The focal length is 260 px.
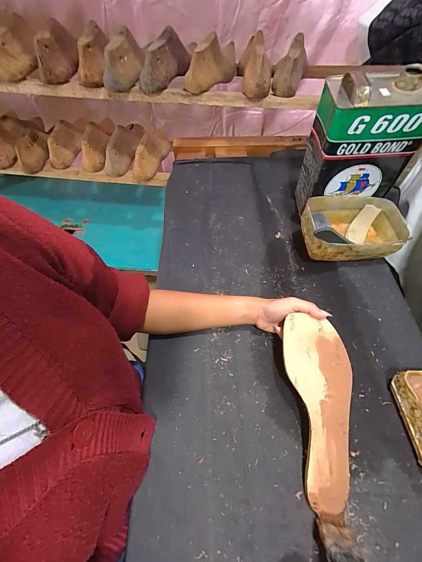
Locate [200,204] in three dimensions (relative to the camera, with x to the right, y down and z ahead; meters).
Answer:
(-0.024, -0.182, 0.623)

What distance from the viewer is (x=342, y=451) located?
329mm

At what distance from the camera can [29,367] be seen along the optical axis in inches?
7.92

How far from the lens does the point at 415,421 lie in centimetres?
35.1

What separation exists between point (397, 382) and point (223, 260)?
346mm

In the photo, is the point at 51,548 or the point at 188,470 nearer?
the point at 51,548

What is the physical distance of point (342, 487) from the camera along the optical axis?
0.322 meters

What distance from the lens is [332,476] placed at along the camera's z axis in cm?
32.4

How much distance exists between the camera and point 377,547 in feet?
1.065

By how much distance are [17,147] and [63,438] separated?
76.5 centimetres

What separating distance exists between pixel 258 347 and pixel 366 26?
1.016m

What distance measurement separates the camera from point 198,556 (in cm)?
29.9

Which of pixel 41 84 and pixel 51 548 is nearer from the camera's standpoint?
pixel 51 548

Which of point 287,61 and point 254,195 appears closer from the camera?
point 287,61

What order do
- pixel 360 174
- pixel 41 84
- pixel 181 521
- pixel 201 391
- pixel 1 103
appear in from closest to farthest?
pixel 181 521
pixel 201 391
pixel 360 174
pixel 41 84
pixel 1 103

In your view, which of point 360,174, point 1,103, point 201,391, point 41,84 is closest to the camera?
point 201,391

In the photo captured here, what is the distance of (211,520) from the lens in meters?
0.316

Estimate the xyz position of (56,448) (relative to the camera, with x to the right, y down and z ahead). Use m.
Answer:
(-0.115, 0.126, 0.195)

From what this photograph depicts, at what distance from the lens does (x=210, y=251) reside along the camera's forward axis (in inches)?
21.44

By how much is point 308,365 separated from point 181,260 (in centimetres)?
30.2

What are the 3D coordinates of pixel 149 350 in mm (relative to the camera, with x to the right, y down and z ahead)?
(-100, 114, 424)

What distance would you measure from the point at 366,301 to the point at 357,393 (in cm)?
16.6

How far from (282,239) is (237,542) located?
20.62 inches
